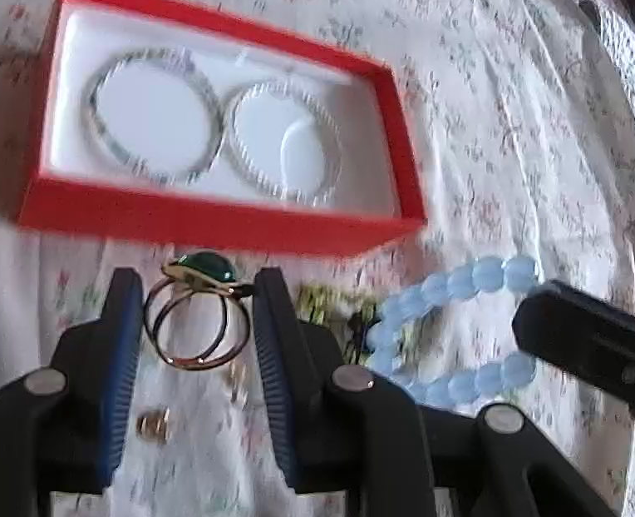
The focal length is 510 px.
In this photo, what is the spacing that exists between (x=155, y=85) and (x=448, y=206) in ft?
0.71

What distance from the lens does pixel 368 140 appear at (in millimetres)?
265

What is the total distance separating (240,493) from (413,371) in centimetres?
11.8

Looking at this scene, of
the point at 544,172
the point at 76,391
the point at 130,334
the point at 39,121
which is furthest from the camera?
the point at 544,172

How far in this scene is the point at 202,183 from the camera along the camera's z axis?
20.2 cm

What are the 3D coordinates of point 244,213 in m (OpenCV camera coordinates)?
(-0.027, -0.017, 0.191)

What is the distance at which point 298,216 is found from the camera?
0.20m

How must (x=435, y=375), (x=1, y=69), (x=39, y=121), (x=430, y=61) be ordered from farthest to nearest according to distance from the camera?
(x=430, y=61) > (x=435, y=375) > (x=1, y=69) > (x=39, y=121)

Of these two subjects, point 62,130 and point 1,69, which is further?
point 1,69

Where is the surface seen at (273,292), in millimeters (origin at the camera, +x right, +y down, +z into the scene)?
(-9, 7, 113)

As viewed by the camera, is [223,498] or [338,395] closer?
[338,395]

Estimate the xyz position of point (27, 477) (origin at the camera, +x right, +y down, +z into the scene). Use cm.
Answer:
(-3.7, 3.3, 5.9)

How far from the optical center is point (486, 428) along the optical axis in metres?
0.08

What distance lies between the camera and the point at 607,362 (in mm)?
121

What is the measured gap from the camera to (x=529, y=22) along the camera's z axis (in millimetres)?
485

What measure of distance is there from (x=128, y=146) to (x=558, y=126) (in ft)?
1.51

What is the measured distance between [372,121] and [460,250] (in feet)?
0.37

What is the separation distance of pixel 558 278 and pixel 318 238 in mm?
265

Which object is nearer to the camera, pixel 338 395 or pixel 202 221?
pixel 338 395

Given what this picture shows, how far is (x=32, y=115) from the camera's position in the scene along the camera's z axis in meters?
0.17

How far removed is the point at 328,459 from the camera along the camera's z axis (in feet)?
0.25

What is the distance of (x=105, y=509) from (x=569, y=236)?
0.42m

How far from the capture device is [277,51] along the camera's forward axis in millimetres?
236
